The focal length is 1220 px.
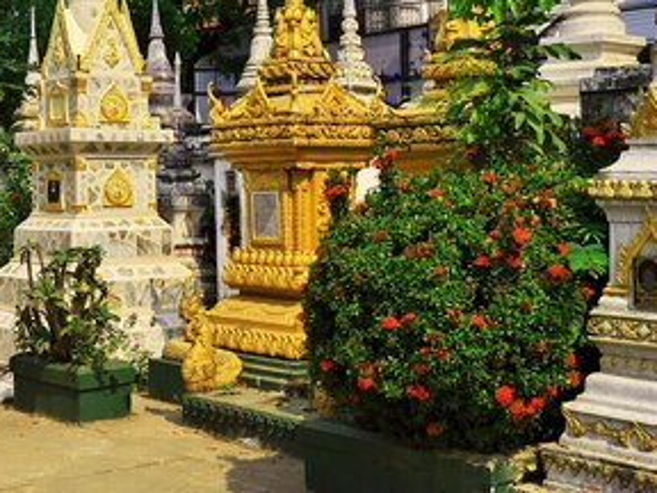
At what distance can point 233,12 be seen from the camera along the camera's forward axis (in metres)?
21.2

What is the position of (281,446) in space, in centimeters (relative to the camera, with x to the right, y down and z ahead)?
(-31, 128, 798)

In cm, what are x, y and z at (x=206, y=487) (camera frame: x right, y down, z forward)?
(-70, 137, 706)

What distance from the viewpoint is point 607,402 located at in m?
5.63

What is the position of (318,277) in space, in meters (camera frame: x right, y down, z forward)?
(-0.06, 0.16, 6.31)

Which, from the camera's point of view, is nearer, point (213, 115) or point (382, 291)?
point (382, 291)

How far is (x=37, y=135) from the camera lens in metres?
10.8

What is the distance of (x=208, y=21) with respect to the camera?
2151cm

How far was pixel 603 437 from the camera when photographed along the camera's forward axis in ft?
18.4

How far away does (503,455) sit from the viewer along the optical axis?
6.00 m

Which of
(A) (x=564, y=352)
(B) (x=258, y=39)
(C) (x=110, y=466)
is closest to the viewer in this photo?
(A) (x=564, y=352)

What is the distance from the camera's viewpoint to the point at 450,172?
6840 millimetres

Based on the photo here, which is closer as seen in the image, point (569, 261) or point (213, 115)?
point (569, 261)

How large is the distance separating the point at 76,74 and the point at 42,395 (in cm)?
301

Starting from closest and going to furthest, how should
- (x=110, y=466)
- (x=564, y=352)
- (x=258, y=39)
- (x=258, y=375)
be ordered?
(x=564, y=352) → (x=110, y=466) → (x=258, y=375) → (x=258, y=39)

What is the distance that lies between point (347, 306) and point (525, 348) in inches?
34.0

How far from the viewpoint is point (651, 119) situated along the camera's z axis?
5552 mm

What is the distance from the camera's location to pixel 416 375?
5.70 m

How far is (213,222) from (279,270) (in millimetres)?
4945

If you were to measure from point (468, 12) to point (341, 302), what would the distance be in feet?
6.99

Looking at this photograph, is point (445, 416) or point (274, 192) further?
point (274, 192)

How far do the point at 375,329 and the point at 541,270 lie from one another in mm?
831

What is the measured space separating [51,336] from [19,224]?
10.5ft
